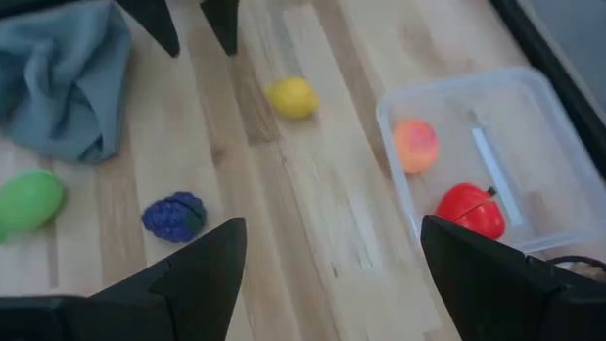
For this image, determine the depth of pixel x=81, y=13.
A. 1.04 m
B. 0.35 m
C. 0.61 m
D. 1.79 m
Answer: B. 0.35 m
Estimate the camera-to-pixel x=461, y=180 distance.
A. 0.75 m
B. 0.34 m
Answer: B. 0.34 m
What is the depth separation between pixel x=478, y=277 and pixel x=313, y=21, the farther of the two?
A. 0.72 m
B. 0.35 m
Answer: B. 0.35 m
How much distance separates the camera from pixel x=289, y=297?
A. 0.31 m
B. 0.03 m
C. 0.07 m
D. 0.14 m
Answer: A. 0.31 m
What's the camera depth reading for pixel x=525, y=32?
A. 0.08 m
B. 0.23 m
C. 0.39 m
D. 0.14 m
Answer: C. 0.39 m
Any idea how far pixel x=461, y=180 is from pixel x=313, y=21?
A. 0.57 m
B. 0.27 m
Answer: B. 0.27 m
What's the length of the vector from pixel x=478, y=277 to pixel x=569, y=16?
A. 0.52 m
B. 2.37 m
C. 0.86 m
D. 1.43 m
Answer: A. 0.52 m
